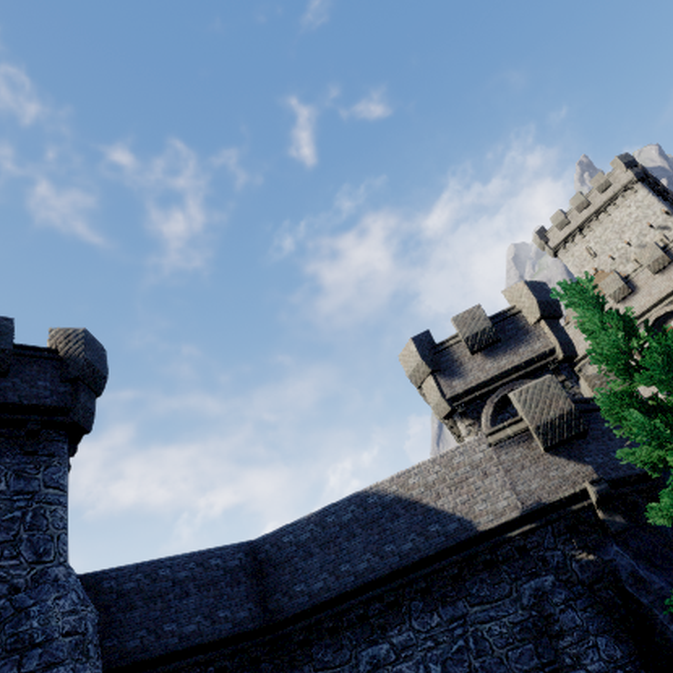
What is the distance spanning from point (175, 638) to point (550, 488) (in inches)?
445

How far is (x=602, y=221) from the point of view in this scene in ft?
165

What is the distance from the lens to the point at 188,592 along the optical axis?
1561cm

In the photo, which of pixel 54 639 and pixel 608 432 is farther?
pixel 608 432

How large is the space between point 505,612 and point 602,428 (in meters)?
6.03

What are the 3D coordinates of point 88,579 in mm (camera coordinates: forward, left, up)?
(14958, 7001, -6894)

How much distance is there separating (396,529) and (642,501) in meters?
7.17

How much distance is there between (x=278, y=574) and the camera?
16416mm

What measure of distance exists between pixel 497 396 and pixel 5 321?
17.2 metres

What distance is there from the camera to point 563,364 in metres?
20.6

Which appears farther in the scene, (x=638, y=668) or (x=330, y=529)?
(x=330, y=529)

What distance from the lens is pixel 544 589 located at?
1390 centimetres

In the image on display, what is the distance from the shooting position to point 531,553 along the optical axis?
14394 mm

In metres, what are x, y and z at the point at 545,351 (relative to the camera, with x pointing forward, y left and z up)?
(20.51, -8.36, -0.59)

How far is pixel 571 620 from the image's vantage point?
13.0 meters

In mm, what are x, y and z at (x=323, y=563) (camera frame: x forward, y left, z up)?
(16021, 367, -6955)

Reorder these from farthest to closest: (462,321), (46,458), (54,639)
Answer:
(462,321) → (46,458) → (54,639)

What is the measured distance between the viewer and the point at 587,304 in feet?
39.5

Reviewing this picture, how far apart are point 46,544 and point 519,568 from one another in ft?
40.8

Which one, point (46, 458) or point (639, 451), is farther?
point (46, 458)

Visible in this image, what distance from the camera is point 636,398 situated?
1071cm

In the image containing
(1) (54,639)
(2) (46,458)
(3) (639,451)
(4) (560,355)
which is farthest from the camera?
(4) (560,355)

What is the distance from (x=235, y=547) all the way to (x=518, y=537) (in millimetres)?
8727
